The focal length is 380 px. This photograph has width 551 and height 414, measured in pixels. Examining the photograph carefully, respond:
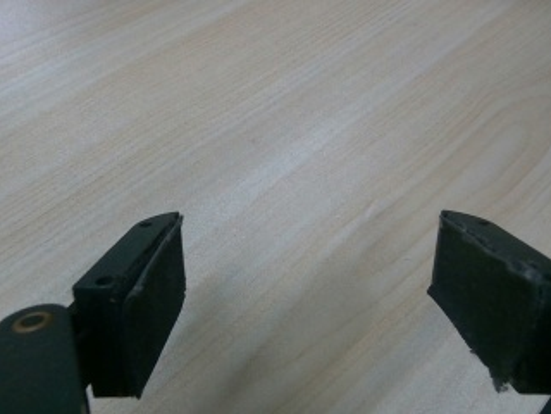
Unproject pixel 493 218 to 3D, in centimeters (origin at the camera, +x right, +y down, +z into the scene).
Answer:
(8.2, 0.4, 13.9)

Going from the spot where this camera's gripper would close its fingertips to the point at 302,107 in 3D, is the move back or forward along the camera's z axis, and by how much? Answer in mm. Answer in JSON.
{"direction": "forward", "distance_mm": 40}

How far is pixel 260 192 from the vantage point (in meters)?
0.136

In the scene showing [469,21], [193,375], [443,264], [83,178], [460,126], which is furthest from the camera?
[469,21]

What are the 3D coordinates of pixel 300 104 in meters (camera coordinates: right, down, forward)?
(0.010, -0.042, 0.154)

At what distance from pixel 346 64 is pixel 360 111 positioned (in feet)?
0.084

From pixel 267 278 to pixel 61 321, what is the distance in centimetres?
7.0

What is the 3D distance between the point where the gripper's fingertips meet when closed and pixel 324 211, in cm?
2.3

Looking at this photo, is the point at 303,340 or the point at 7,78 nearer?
the point at 303,340

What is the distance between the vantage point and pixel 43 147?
5.36 inches

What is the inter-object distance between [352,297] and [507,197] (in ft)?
0.249

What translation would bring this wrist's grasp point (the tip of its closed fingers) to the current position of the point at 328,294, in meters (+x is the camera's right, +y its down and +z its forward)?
(0.006, 0.021, 0.009)

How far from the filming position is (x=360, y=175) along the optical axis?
142mm

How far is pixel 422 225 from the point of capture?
13.6 centimetres

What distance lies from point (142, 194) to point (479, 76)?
15.6 cm

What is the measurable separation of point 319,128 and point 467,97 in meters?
0.071

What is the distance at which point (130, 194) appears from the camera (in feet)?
0.432

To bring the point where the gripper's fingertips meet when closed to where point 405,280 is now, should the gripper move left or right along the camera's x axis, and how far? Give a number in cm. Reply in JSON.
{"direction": "right", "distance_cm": 3.3}

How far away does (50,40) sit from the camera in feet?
0.516

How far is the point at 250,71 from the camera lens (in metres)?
0.159

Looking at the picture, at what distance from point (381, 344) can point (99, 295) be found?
0.288ft

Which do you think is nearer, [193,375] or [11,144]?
[193,375]

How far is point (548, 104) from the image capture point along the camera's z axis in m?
0.166

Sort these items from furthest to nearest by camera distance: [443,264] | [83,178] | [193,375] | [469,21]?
[469,21]
[83,178]
[193,375]
[443,264]

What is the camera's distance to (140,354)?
6.9 cm

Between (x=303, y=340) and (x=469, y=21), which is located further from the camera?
(x=469, y=21)

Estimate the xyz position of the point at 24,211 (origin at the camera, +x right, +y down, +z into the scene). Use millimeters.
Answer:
(-84, 1, 126)
